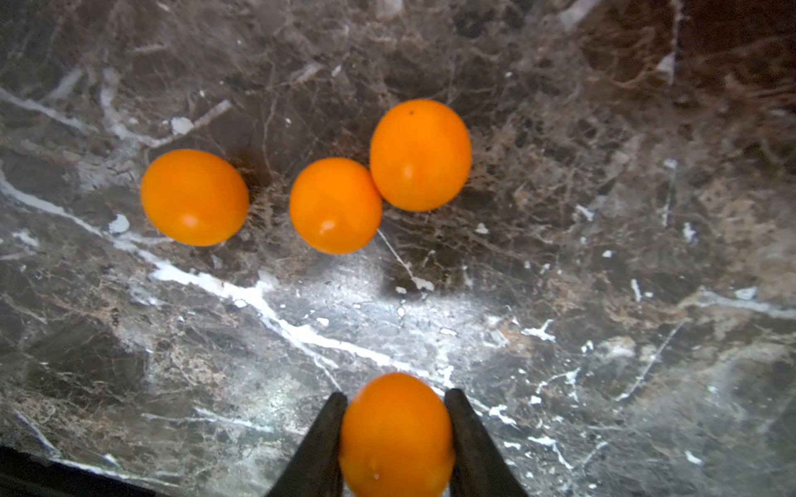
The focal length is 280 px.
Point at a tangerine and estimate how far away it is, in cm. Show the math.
Position in the image: (421, 152)
Edge pixels: (370, 155), (471, 155)
Size in pixels = 471 − 370 = 101 px
Actual size ≈ 3.2 cm
Distance from the camera = focal length × actual size ÷ size in pixels = 280 × 3.2 ÷ 101 = 8.9 cm
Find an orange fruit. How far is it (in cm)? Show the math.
Position in the image: (396, 437)
Edge pixels: (340, 435), (452, 435)
Size in pixels = 452 − 340 = 112 px
Actual size ≈ 3.0 cm
Distance from the camera = focal length × actual size ÷ size in pixels = 280 × 3.0 ÷ 112 = 7.5 cm
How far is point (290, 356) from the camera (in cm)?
14.6
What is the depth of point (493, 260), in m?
0.120
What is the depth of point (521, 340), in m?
0.130
